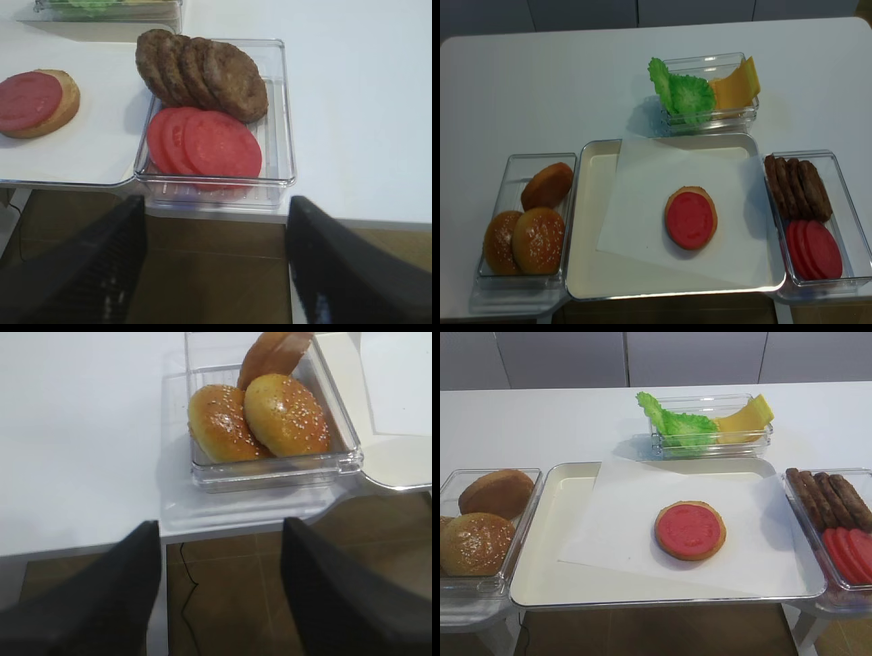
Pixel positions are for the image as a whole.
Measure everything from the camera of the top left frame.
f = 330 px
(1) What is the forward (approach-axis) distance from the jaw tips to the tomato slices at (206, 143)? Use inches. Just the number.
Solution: 7
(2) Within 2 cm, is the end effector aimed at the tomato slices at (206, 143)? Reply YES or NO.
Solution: NO
